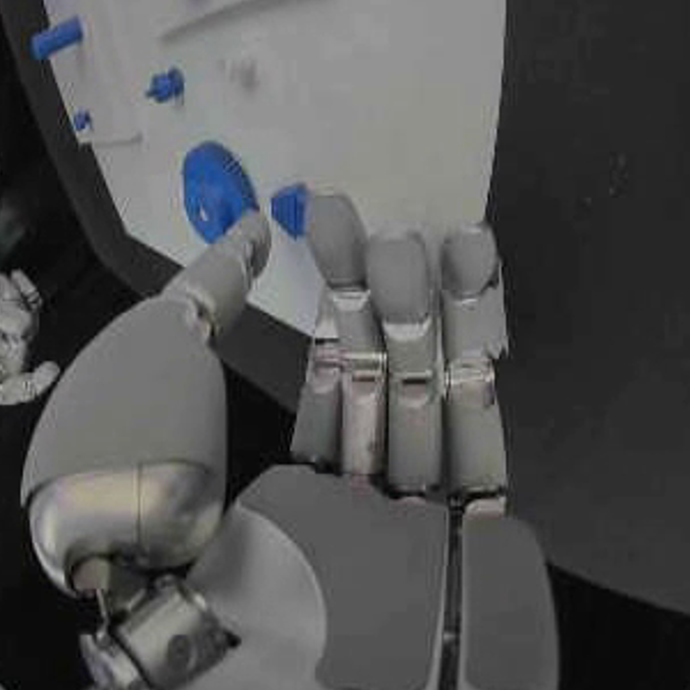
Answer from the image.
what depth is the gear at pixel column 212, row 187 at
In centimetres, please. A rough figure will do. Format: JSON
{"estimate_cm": 15}
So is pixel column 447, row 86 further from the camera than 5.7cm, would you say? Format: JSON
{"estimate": true}
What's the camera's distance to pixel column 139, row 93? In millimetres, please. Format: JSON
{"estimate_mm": 151}
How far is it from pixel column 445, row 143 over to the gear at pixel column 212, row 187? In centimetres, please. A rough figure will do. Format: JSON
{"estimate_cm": 12}
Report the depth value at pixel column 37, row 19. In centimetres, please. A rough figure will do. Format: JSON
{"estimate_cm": 15}
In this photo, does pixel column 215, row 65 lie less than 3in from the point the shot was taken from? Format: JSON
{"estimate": false}
